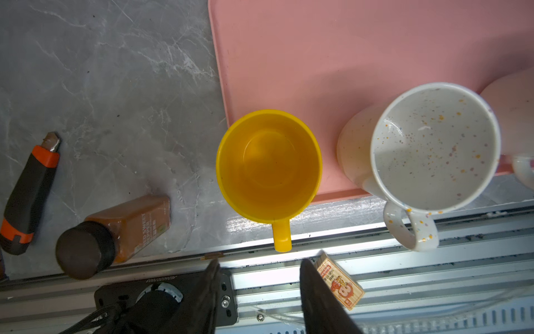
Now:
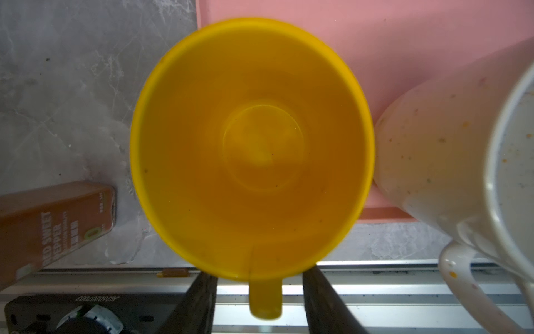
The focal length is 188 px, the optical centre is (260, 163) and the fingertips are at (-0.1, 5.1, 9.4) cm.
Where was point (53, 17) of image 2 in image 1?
[120, 88]
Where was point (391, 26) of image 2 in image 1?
[342, 73]
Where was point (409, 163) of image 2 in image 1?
[352, 160]
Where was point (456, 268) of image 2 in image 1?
[392, 217]
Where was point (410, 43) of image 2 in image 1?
[355, 82]
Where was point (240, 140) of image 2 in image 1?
[255, 156]
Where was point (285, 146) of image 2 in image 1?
[283, 157]
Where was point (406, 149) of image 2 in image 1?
[350, 152]
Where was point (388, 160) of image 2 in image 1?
[344, 158]
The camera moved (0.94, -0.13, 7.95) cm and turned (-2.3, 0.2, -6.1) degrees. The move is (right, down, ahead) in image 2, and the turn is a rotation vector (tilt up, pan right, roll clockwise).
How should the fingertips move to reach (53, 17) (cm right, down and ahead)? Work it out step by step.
In image 1: (120, 88)
Lens distortion: small
With the camera's turn undone = (120, 88) rotated by (2.3, -0.2, 6.1) degrees = (126, 64)
Shift in x = 126 − 53 = 73 px
Pixels from centre = 126 − 260 = -134 px
Depth = (focal length × move right − pixels from centre × move ahead) ÷ shift = (188 × 0.94 − (-134) × 7.95) ÷ 73 = (176.72 − (-1065.3)) ÷ 73 = 1242.02 ÷ 73 = 17.0 cm
Right of the camera ≈ -18.8 cm
Down from the camera ≈ -12.4 cm
Offset = (right, down, depth) − fingertips = (-18.8, -12.4, 17.0) − (-0.1, 5.1, 9.4) = (-18.7, -17.5, 7.6) cm
Would closing now pinch that exact spot? no
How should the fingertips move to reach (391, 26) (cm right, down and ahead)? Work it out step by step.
In image 1: (342, 73)
Lens distortion: small
With the camera's turn undone = (342, 73) rotated by (2.3, -0.2, 6.1) degrees = (352, 73)
Shift in y = 73 − 26 = 47 px
Pixels from centre = 73 − 163 = -90 px
Depth = (focal length × move down − pixels from centre × move ahead) ÷ shift = (188 × (-0.13) − (-90) × 7.95) ÷ 47 = (-24.44 − (-715.5)) ÷ 47 = 691.06 ÷ 47 = 14.7 cm
Right of the camera ≈ 10.3 cm
Down from the camera ≈ -10.1 cm
Offset = (right, down, depth) − fingertips = (10.3, -10.1, 14.7) − (-0.1, 5.1, 9.4) = (10.4, -15.2, 5.3) cm
Would closing now pinch that exact spot? no
